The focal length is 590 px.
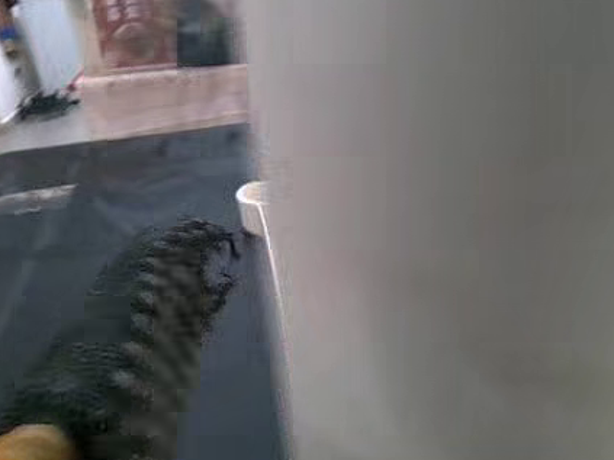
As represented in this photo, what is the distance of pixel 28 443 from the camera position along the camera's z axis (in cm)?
6.7

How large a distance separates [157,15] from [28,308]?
2.974 ft

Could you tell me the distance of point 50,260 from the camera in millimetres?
543

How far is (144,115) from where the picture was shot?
1272 millimetres

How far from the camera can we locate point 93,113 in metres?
1.242

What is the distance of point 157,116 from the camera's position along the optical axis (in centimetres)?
127.8

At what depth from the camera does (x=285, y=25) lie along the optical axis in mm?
84

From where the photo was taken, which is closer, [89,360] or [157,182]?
[89,360]

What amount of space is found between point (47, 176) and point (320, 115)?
2.407 ft

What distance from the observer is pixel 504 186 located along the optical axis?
81mm

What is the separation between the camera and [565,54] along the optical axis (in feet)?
0.233

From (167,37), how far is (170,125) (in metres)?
0.189

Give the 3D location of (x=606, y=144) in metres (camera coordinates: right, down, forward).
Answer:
(0.038, -0.011, 0.076)

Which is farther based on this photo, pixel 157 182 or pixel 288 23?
pixel 157 182

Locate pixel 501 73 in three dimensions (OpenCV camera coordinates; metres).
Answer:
(0.024, -0.020, 0.074)

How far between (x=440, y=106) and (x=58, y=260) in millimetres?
528

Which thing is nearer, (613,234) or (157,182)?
(613,234)

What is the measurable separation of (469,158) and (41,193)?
0.692 metres

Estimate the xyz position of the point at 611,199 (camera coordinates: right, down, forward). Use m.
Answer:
(0.041, -0.004, 0.079)

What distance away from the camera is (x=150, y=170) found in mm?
729

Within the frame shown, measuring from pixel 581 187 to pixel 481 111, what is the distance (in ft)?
0.057
